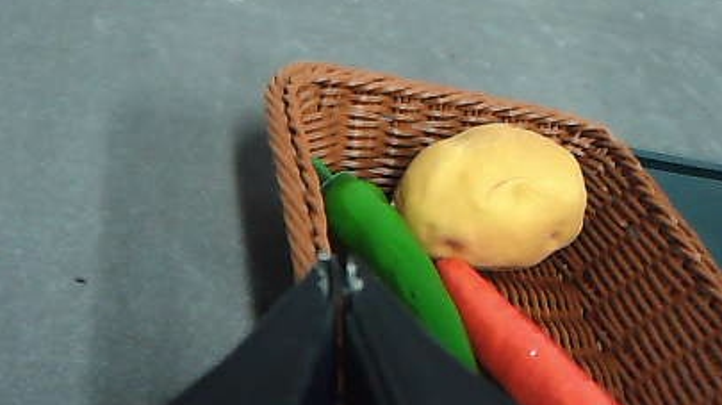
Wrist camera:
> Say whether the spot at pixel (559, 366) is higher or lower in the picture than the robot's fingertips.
lower
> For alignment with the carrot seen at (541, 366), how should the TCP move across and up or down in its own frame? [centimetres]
right by 7.4 centimetres and down by 11.9 centimetres
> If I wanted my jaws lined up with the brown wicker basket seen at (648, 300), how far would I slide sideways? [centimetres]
right by 13.8 centimetres
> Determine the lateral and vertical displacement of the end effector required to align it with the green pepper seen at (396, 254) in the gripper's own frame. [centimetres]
right by 2.3 centimetres and down by 9.0 centimetres
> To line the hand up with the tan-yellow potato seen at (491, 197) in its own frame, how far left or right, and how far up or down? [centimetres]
right by 6.3 centimetres and down by 7.7 centimetres
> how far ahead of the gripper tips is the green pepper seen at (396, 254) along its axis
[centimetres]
16.8 centimetres
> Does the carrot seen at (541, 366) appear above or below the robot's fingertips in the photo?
below
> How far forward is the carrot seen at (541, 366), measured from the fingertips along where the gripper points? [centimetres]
13.5 centimetres
